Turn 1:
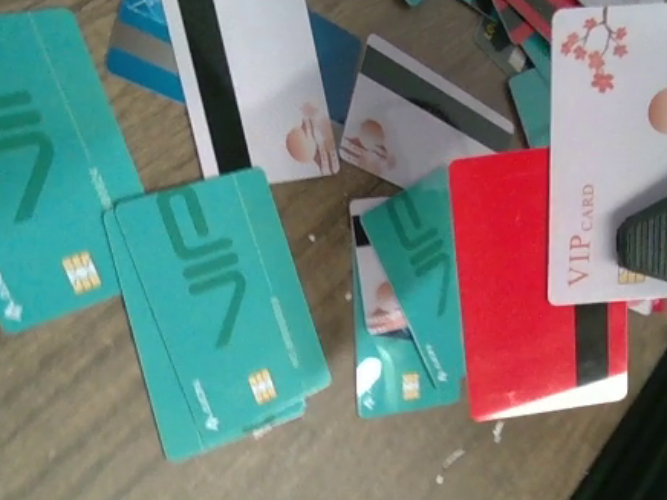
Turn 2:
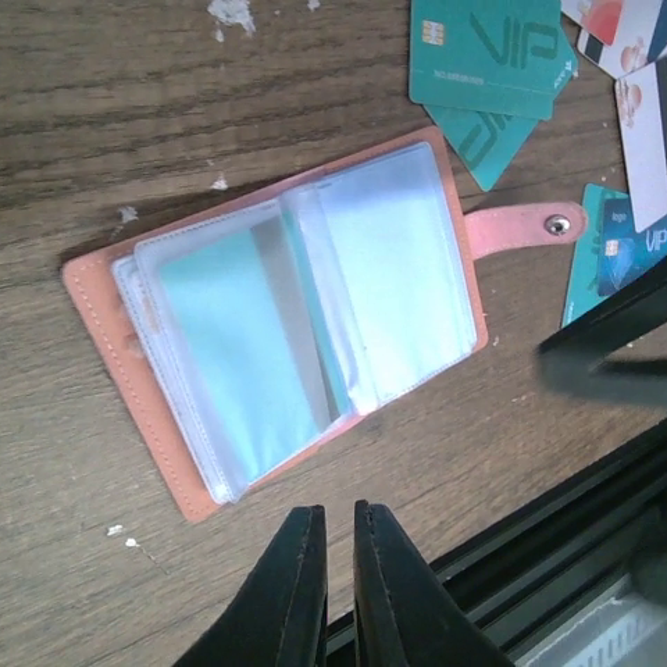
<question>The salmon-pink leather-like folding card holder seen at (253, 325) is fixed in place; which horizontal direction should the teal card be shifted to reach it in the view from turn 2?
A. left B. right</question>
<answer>A</answer>
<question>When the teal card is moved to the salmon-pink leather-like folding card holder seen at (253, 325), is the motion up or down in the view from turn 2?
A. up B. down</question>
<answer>B</answer>
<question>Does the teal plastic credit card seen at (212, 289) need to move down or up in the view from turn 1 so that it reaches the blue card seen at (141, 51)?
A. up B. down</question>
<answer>A</answer>
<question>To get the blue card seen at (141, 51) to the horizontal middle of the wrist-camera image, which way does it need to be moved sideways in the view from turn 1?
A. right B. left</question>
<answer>A</answer>
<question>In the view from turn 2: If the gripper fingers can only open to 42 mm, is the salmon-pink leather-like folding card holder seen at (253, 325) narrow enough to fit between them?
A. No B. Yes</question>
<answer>A</answer>
